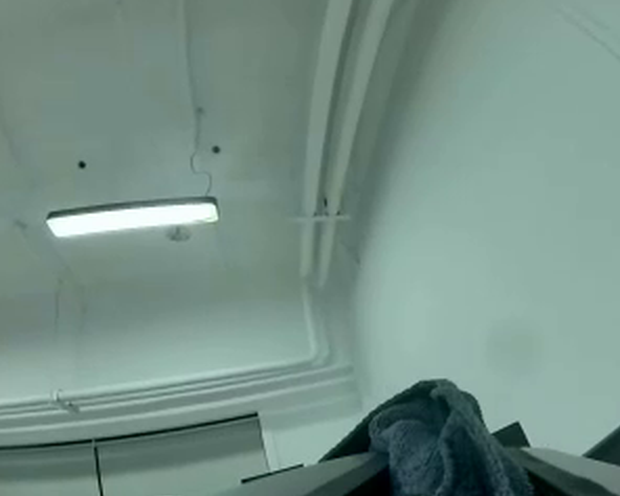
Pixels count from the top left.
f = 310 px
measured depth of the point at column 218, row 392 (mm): 2766
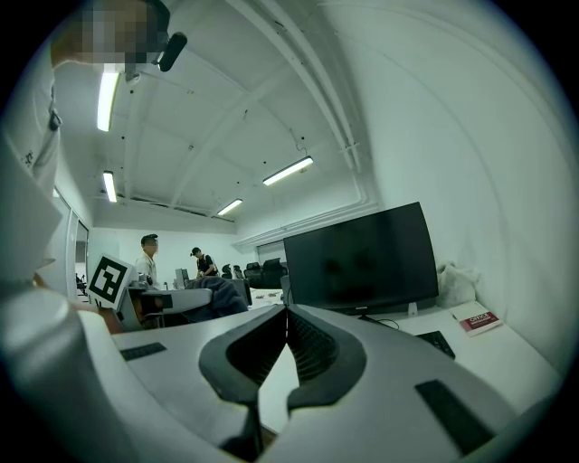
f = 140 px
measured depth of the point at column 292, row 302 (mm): 768
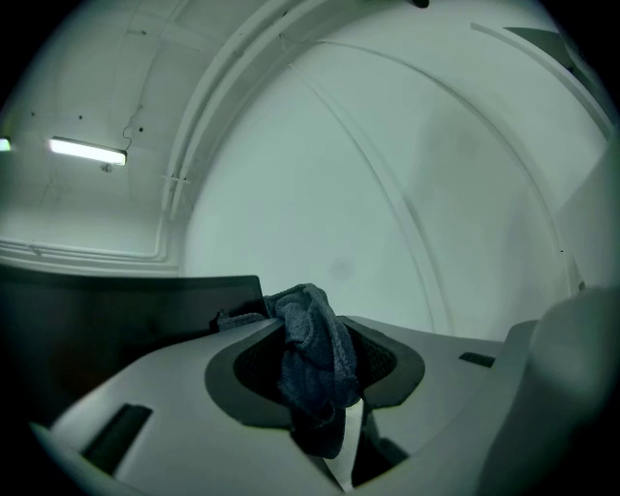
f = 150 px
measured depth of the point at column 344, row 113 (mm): 371
